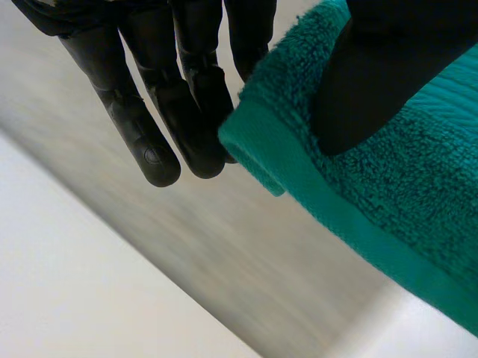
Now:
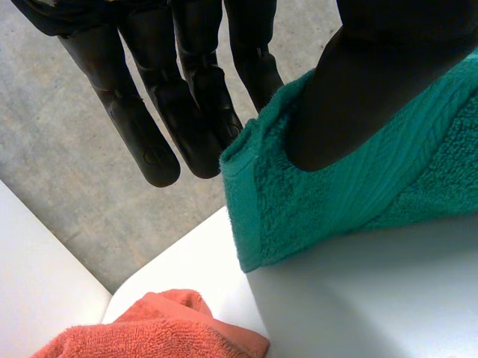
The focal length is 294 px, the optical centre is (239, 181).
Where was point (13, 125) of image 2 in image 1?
[193, 241]
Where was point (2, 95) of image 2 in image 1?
[180, 215]
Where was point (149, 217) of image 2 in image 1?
[344, 311]
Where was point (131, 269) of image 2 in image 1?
out of view
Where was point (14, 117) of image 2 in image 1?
[193, 233]
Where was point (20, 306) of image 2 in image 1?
out of view
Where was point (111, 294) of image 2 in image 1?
out of view
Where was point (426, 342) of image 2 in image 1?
out of view
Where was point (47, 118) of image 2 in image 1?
[221, 226]
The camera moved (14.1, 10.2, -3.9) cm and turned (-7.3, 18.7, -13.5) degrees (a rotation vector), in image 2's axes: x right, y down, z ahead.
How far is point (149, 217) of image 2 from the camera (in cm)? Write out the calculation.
In image 1: (344, 311)
Lens distortion: small
Without the rotation = (344, 311) rotated by (7.3, -18.7, 13.5) degrees = (217, 272)
Parallax in x = 217 - 149 = 68 px
Pixels from centre = 217 - 239 = -22 px
Depth = (focal length × move right - pixels from centre × move ahead) / parallax = (294 × 14.1 - (-22) × (-3.9)) / 68 = (4145.4 - 85.8) / 68 = 4059.6 / 68 = 59.7 cm
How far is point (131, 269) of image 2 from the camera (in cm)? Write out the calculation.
In image 1: out of view, so can't triangulate
Depth by eye ≈ 60.8 cm
